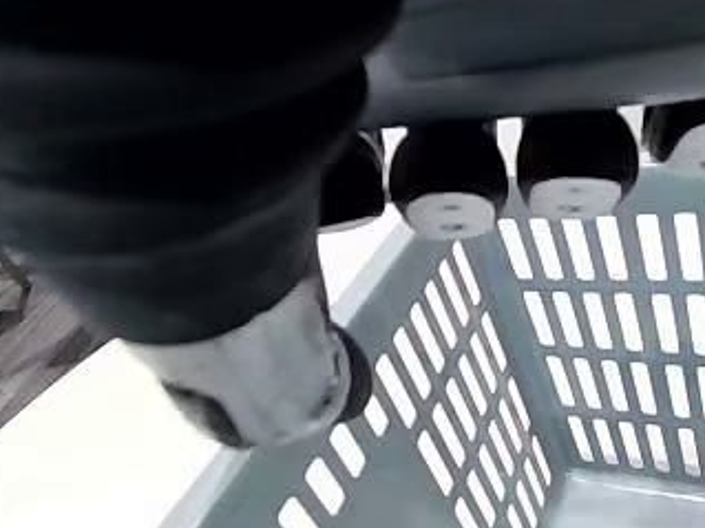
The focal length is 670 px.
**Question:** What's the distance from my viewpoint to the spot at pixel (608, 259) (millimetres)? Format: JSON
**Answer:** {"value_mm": 312}

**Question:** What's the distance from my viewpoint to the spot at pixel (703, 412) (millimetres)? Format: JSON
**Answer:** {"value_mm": 318}

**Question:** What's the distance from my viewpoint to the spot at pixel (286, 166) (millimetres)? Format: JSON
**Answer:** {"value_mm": 62}

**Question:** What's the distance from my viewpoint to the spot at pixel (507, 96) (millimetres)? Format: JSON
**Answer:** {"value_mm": 83}

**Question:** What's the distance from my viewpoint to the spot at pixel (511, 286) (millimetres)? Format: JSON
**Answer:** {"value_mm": 312}

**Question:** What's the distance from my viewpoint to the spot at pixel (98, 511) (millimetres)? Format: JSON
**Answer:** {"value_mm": 491}

